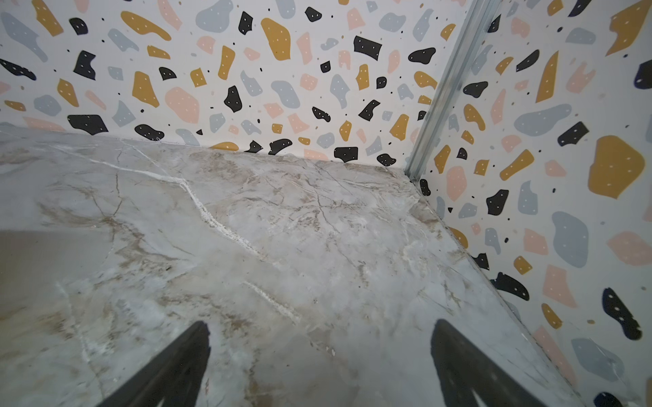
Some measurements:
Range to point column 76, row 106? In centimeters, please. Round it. About 40 cm
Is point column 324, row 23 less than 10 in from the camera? No
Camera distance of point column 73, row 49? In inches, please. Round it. About 14 in
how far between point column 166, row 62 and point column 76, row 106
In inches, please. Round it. About 7 in
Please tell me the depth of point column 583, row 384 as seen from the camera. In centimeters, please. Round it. About 25 cm
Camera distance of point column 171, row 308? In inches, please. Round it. About 8 in
